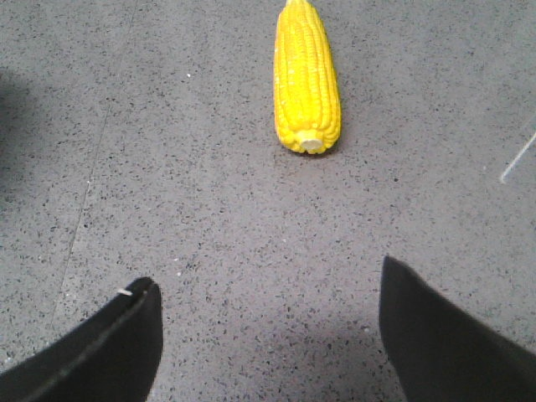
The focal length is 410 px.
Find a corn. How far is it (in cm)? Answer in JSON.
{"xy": [307, 79], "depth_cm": 31.8}
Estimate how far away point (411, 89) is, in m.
0.377
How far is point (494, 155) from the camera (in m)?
0.339
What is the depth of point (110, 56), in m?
0.391
